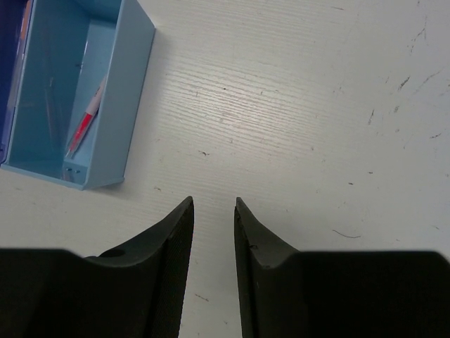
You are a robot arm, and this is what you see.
Left/right offset of the red-pink pen with respect to the end effector? No need to be exact. Spell it out.
Answer:
left by five inches
Along the tool's pointing axis, how far past the tip is the teal open-top plastic bin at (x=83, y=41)? No need to be exact. Spell it out.
Answer:
eight inches
How far must the end effector move forward until its tips are level with the red-pink pen? No need to be exact. Spell it out.
Answer:
six inches
